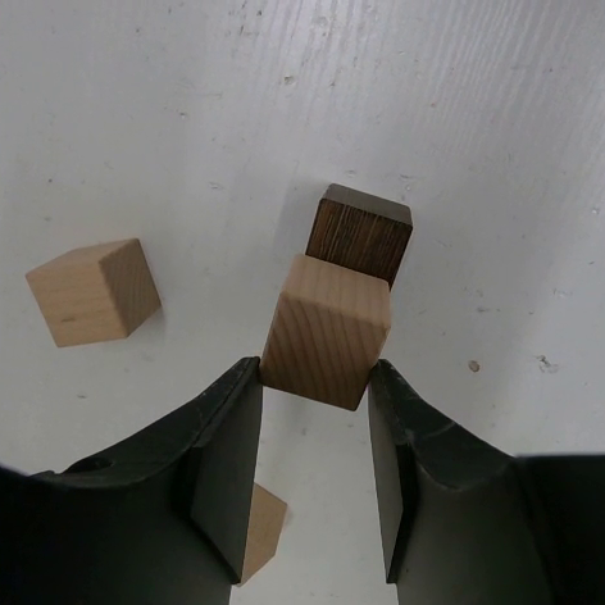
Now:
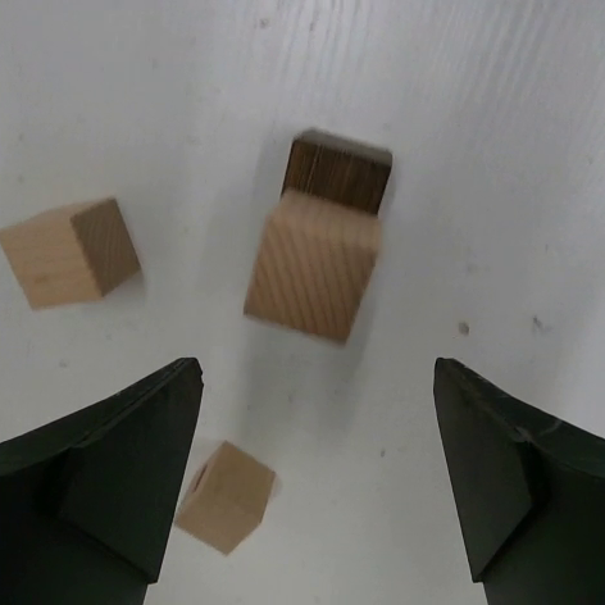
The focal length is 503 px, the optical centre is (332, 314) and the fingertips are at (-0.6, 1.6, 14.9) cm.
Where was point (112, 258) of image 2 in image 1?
[135, 298]
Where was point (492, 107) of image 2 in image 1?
[505, 160]
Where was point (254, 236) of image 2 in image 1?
[276, 282]
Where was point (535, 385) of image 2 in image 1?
[541, 421]
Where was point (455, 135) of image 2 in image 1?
[471, 188]
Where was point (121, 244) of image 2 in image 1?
[143, 284]
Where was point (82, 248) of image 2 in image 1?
[109, 290]
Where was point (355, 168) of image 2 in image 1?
[378, 227]
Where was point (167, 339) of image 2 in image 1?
[183, 371]
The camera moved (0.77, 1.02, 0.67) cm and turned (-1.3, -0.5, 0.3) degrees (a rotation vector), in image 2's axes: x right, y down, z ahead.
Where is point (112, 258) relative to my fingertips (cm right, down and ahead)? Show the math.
Same point in image 1: (135, 298)
Lens distortion: small
Without the rotation = (135, 298) rotated by (1.3, 0.5, -0.3) degrees = (140, 288)
Shift in y = 288 - 258 = 30 px
Pixels from centre = 288 - 314 = -26 px
Depth = (focal length * move down - pixels from centre * move ahead) / shift = (503 * 1.02 - (-26) * 0.67) / 30 = (513.06 - (-17.42)) / 30 = 530.48 / 30 = 17.7 cm
Right of the camera = (x - centre x) * depth / focal length = (112 - 332) * 17.7 / 503 = -7.7 cm
Down from the camera = (y - centre y) * depth / focal length = (258 - 314) * 17.7 / 503 = -2.0 cm
From the fingertips = (right, down, depth) - fingertips = (-7.7, -2.0, 17.7) - (-0.6, 1.6, 14.9) = (-7.1, -3.6, 2.8) cm
Is that point where the fingertips would close? no
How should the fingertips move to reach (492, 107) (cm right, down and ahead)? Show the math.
Same point in image 1: (505, 160)
Lens distortion: small
Without the rotation = (505, 160) rotated by (1.3, 0.5, -0.3) degrees = (510, 146)
Shift in y = 146 - 107 = 39 px
Pixels from centre = 146 - 314 = -168 px
Depth = (focal length * move down - pixels from centre * move ahead) / shift = (503 * 1.02 - (-168) * 0.67) / 39 = (513.06 - (-112.56)) / 39 = 625.62 / 39 = 16.0 cm
Right of the camera = (x - centre x) * depth / focal length = (492 - 332) * 16.0 / 503 = 5.1 cm
Down from the camera = (y - centre y) * depth / focal length = (107 - 314) * 16.0 / 503 = -6.6 cm
From the fingertips = (right, down, depth) - fingertips = (5.1, -6.6, 16.0) - (-0.6, 1.6, 14.9) = (5.7, -8.2, 1.1) cm
Is that point where the fingertips would close? no
